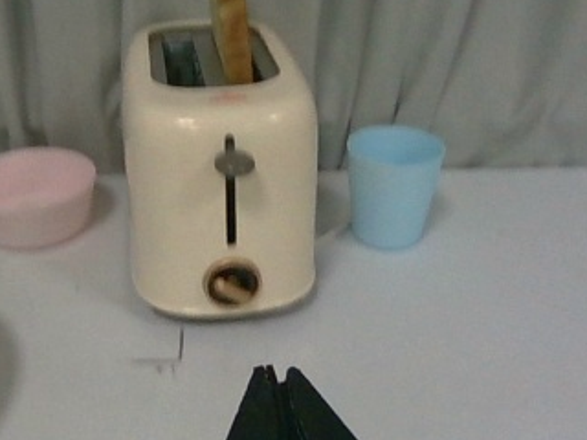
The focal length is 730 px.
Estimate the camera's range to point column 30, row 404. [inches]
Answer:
17.1
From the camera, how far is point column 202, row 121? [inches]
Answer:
17.6
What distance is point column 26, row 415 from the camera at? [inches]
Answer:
16.8
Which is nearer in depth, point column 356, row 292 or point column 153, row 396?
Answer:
point column 153, row 396
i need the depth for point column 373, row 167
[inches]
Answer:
22.7
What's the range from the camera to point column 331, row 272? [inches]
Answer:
22.9
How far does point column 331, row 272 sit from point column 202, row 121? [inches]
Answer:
7.4
